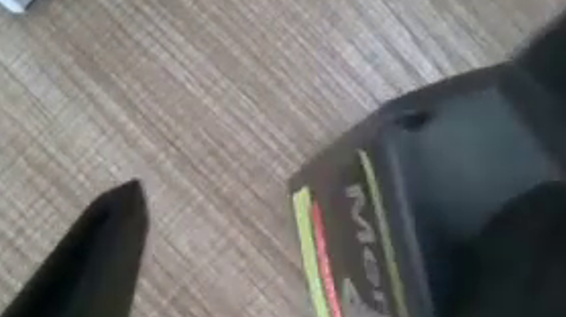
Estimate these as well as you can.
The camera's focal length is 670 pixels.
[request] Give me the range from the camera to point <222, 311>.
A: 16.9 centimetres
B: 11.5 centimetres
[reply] A
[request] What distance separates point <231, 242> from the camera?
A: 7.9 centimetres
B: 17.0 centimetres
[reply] B
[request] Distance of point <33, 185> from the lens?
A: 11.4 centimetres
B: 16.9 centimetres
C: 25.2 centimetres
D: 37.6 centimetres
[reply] B
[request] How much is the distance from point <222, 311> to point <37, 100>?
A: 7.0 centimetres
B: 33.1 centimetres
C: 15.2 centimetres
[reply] A
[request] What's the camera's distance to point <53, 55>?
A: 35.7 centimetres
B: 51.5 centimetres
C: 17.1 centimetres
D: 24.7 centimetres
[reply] C
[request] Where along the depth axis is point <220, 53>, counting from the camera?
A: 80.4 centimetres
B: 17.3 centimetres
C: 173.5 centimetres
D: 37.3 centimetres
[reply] B
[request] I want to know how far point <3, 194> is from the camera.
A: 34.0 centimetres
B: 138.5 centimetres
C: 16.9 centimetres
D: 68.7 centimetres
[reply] C
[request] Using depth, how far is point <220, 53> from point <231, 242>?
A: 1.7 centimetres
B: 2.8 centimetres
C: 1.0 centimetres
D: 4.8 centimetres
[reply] D
